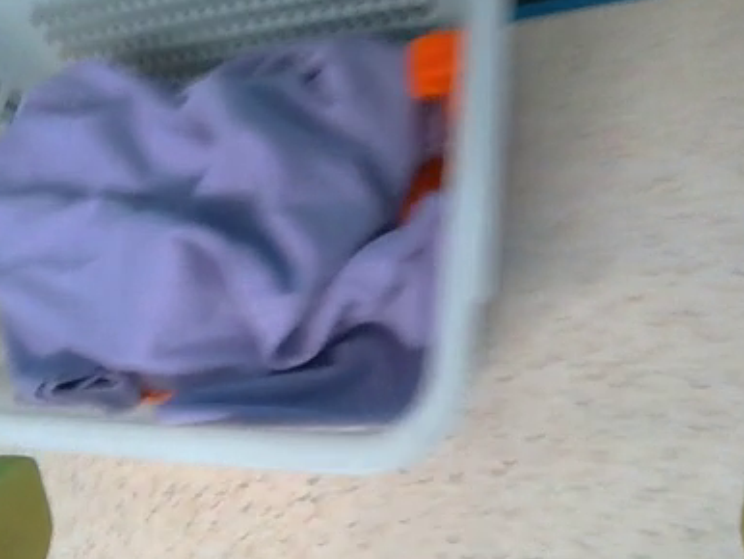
<question>Would the gripper still be short of the basket located at 478,176 after advancing 40 cm in the direction it points? (Y/N)</question>
<answer>N</answer>
<question>Distance from the end of the fingers to the orange shirt located at 432,64, please.</question>
<answer>28.1 cm</answer>
<question>Quick check: fingertips to the purple shirt located at 209,222, along the approach axis, how far?</question>
<answer>20.5 cm</answer>
